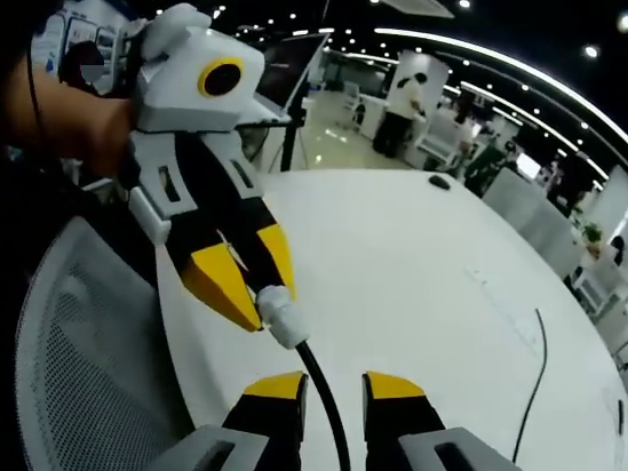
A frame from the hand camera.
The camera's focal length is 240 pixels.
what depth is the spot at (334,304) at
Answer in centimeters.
approx. 34.1cm

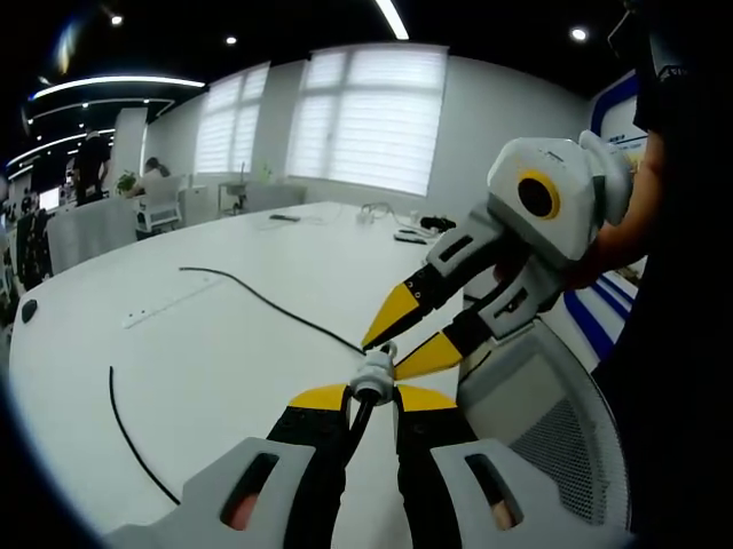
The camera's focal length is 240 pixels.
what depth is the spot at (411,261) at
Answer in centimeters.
approx. 91.1cm

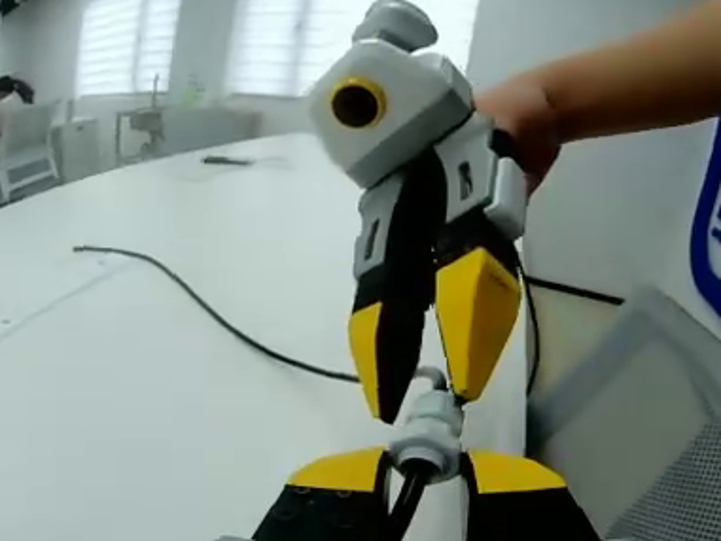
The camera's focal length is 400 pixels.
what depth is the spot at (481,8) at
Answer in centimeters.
approx. 193.4cm

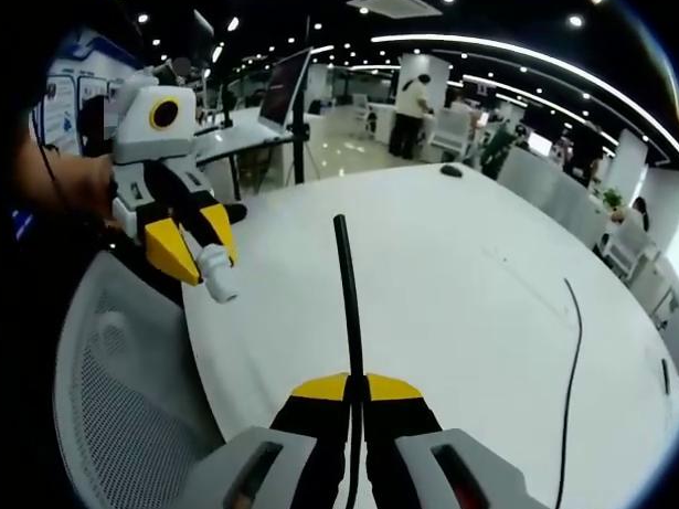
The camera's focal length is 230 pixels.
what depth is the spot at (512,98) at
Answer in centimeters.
approx. 345.1cm

